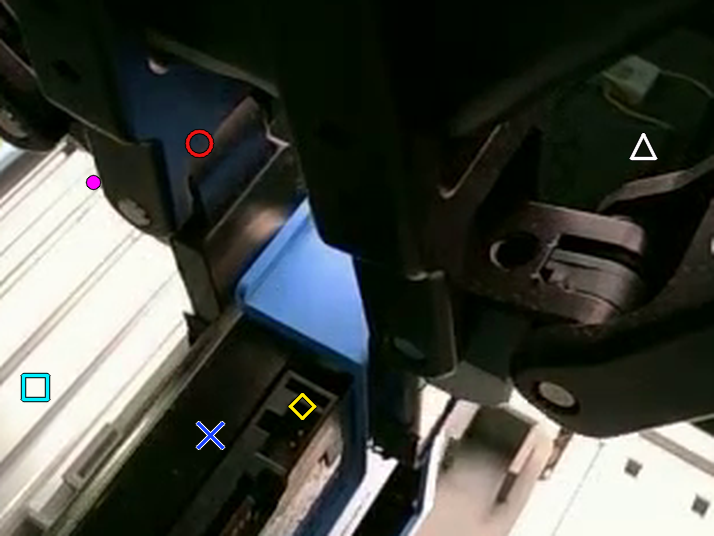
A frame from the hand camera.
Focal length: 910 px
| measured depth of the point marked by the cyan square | 50.1 cm |
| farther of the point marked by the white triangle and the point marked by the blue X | the point marked by the white triangle |
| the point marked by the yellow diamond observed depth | 13.4 cm |
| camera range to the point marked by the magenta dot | 57.5 cm |
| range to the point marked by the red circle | 11.9 cm |
